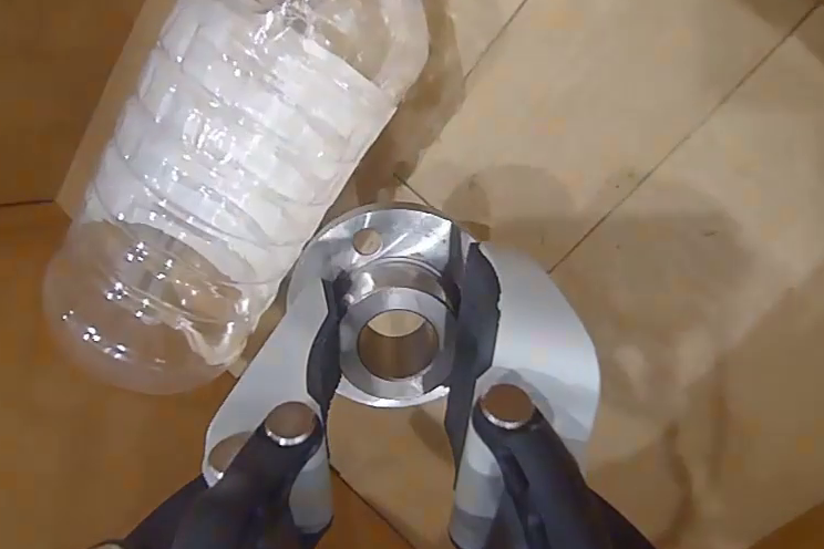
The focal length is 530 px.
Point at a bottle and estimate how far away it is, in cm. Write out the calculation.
Pixel: (247, 93)
Edge pixels: (162, 27), (385, 127)
Span in pixels = sqrt((385 - 162)^2 + (127 - 27)^2) = 244 px
Physical span: about 6.7 cm
Depth = focal length * physical span / span in pixels = 530 * 6.7 / 244 = 14.6 cm
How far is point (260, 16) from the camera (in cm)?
13.7
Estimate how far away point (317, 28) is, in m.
0.140
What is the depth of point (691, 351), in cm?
15.5
